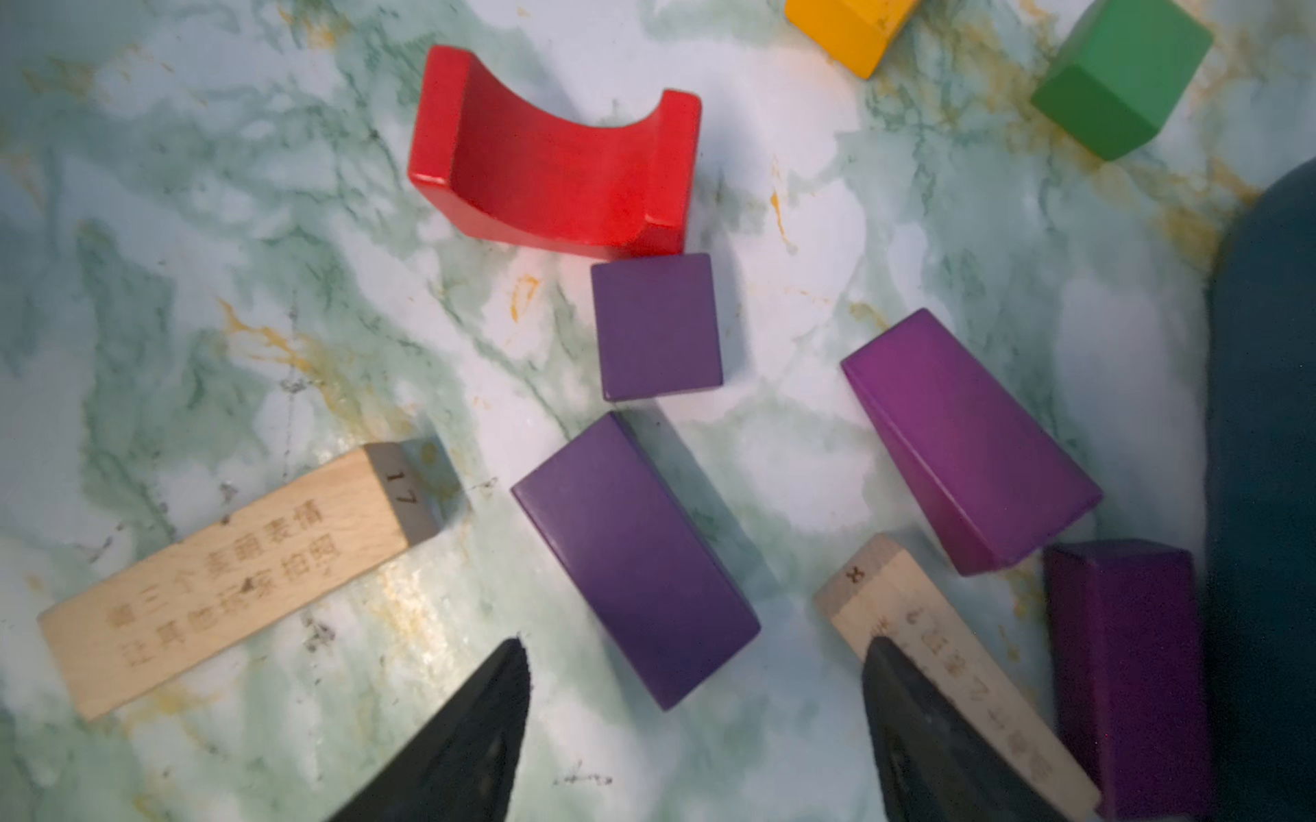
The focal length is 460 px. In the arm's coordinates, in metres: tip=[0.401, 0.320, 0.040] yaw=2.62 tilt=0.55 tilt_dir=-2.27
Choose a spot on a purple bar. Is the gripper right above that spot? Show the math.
Purple bar: at (634, 558)
Spot straight below the gripper: (679, 635)
Offset right in the image ≈ -0.011 m
Offset up in the image ≈ 0.017 m
Image right, in the arm's axes = (cos(yaw), sin(yaw)) = (cos(2.62), sin(2.62)) = (-0.867, 0.498)
Image up, in the arm's axes = (-sin(yaw), cos(yaw)) = (-0.498, -0.867)
Move = offset right · image right + offset up · image up = -0.011 · (-0.867, 0.498) + 0.017 · (-0.498, -0.867) = (0.001, -0.020) m
Target = tip + move = (0.401, 0.320) + (0.001, -0.020) = (0.402, 0.300) m
Length of the move = √(0.001² + (-0.020)²) = 0.02002 m
Lined up (within 0.02 m)? 0.02002 ≥ 0.02, so no
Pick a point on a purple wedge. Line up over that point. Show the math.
Purple wedge: at (968, 440)
Spot straight below the gripper: (679, 635)
Offset right in the image ≈ 0.072 m
Offset up in the image ≈ 0.043 m
Image right, in the arm's axes = (cos(yaw), sin(yaw)) = (cos(2.62), sin(2.62)) = (-0.867, 0.498)
Image up, in the arm's axes = (-sin(yaw), cos(yaw)) = (-0.498, -0.867)
Move = offset right · image right + offset up · image up = 0.072 · (-0.867, 0.498) + 0.043 · (-0.498, -0.867) = (-0.084, -0.001) m
Target = tip + move = (0.401, 0.320) + (-0.084, -0.001) = (0.317, 0.319) m
Length of the move = √((-0.084)² + (-0.001)²) = 0.084 m
Lined up before moving (within 0.02 m)? 0.084 ≥ 0.02, so no
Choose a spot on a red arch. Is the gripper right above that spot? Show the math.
Red arch: at (547, 163)
Spot straight below the gripper: (679, 635)
Offset right in the image ≈ -0.033 m
Offset up in the image ≈ 0.104 m
Image right, in the arm's axes = (cos(yaw), sin(yaw)) = (cos(2.62), sin(2.62)) = (-0.867, 0.498)
Image up, in the arm's axes = (-sin(yaw), cos(yaw)) = (-0.498, -0.867)
Move = offset right · image right + offset up · image up = -0.033 · (-0.867, 0.498) + 0.104 · (-0.498, -0.867) = (-0.023, -0.107) m
Target = tip + move = (0.401, 0.320) + (-0.023, -0.107) = (0.378, 0.213) m
Length of the move = √((-0.023)² + (-0.107)²) = 0.109 m
Lined up (within 0.02 m)? 0.109 ≥ 0.02, so no
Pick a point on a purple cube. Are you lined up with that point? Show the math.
Purple cube: at (656, 325)
Spot straight below the gripper: (679, 635)
Offset right in the image ≈ -0.006 m
Offset up in the image ≈ 0.068 m
Image right, in the arm's axes = (cos(yaw), sin(yaw)) = (cos(2.62), sin(2.62)) = (-0.867, 0.498)
Image up, in the arm's axes = (-sin(yaw), cos(yaw)) = (-0.498, -0.867)
Move = offset right · image right + offset up · image up = -0.006 · (-0.867, 0.498) + 0.068 · (-0.498, -0.867) = (-0.029, -0.062) m
Target = tip + move = (0.401, 0.320) + (-0.029, -0.062) = (0.372, 0.258) m
Length of the move = √((-0.029)² + (-0.062)²) = 0.068 m
Lined up (within 0.02 m)? 0.068 ≥ 0.02, so no
